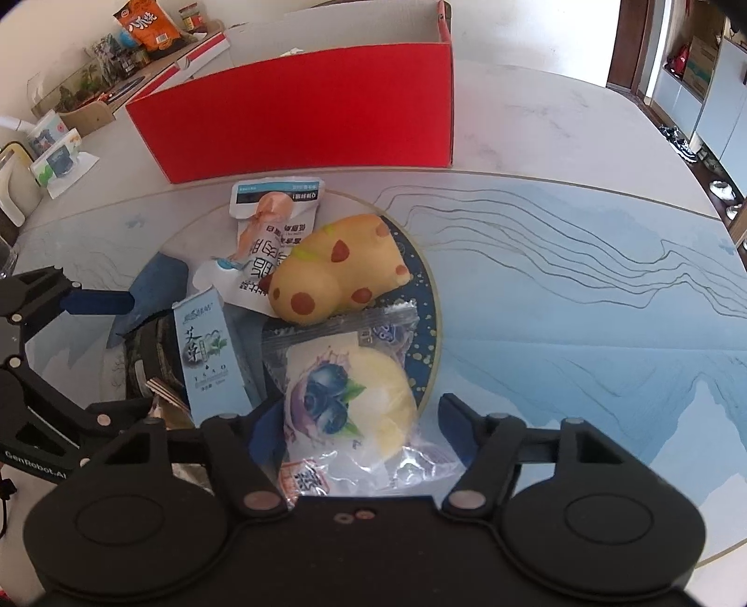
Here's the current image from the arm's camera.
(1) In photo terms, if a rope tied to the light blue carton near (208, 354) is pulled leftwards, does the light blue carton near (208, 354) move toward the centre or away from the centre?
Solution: Away from the centre
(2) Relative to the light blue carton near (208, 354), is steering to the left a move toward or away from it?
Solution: Toward
